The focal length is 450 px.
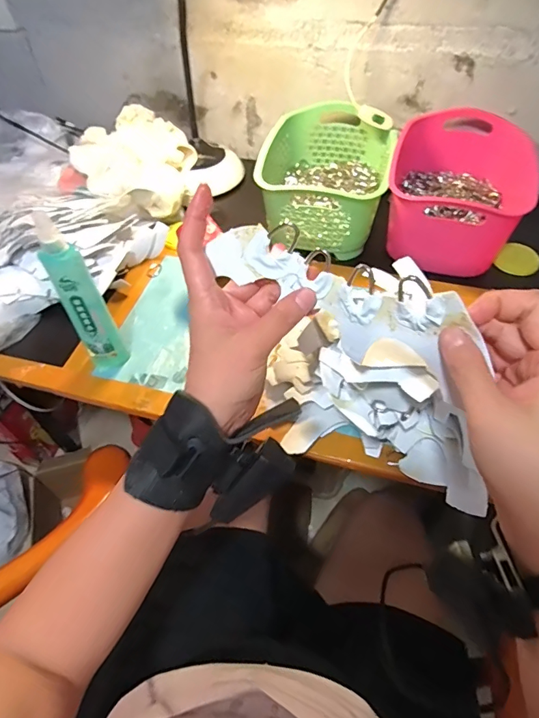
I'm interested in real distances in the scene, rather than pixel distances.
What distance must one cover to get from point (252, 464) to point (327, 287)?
0.454 ft

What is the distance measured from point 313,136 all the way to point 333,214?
240 mm

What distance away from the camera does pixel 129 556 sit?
0.31 m

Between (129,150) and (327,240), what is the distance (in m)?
0.35

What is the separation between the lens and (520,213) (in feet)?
1.90

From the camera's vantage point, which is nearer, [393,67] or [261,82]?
[393,67]

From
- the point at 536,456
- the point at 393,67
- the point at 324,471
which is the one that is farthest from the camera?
the point at 324,471

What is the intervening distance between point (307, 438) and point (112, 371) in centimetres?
27.4

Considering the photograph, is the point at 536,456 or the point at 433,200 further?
the point at 433,200

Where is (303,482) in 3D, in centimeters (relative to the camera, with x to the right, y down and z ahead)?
(9.6, 34.7, 124.8)

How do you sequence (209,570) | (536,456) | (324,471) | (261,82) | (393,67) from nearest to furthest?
(536,456)
(209,570)
(393,67)
(261,82)
(324,471)

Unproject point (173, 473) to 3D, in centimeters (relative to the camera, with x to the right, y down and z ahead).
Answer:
(-6.4, 7.6, 29.7)

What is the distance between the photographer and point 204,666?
1.490 feet

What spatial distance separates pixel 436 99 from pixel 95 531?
30.87 inches

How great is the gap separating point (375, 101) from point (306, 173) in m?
0.16

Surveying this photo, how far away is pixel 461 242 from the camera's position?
2.003ft

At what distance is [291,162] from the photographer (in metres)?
0.80

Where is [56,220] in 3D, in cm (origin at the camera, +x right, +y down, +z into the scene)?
(-31.5, -20.5, 65.9)

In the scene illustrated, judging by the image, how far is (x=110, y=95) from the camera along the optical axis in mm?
884

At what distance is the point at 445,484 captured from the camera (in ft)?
1.52

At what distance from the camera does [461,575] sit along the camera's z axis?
0.816ft

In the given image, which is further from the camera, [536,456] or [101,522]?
[101,522]

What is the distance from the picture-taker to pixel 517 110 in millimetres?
707
